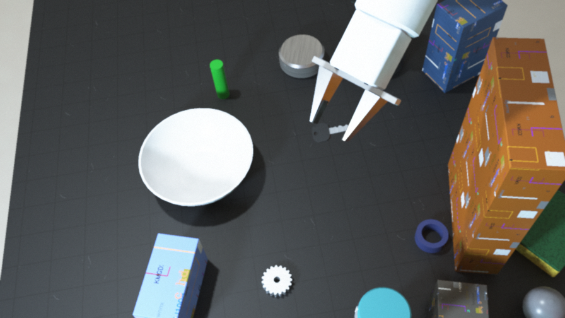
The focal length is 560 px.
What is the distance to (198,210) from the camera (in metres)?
0.91

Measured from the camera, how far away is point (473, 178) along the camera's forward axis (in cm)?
74.8

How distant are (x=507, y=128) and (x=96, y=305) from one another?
0.62 meters

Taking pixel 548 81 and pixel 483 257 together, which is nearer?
pixel 548 81

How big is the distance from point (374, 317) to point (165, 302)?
28.0 centimetres

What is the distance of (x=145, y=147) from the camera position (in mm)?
925

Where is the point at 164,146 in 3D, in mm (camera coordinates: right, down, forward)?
(-201, -22, 954)

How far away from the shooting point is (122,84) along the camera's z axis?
1069mm

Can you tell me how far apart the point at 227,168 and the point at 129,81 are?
28.6 centimetres

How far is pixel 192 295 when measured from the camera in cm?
80.3

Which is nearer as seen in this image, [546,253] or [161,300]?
[161,300]

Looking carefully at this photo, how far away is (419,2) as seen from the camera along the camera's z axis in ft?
1.67

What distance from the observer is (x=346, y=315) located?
806 mm

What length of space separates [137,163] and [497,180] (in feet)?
1.96

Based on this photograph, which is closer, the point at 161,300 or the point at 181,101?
the point at 161,300

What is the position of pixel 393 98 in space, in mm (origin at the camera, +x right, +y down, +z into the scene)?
(105, -57, 532)

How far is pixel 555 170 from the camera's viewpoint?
1.909 ft

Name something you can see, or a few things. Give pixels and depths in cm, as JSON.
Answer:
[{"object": "can", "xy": [301, 55], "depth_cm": 103.4}, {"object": "bowl", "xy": [195, 156], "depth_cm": 96.5}, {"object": "sponge", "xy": [547, 237], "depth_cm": 82.2}]
